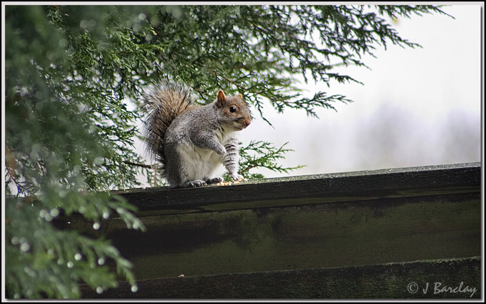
Question: how wide is the grey squirrel, more than 0.3 m?
[A] Yes
[B] No
Answer: [B]

